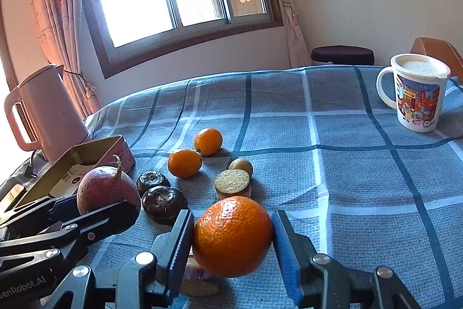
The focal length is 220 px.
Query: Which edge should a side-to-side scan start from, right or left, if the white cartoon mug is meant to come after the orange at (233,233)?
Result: Left
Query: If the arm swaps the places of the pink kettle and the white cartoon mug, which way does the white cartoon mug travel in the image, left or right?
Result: Left
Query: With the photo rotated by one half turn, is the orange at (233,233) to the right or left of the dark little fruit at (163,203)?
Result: Left
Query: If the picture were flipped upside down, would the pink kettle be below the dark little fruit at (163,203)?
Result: Yes
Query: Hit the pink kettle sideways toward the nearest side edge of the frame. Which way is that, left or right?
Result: Left
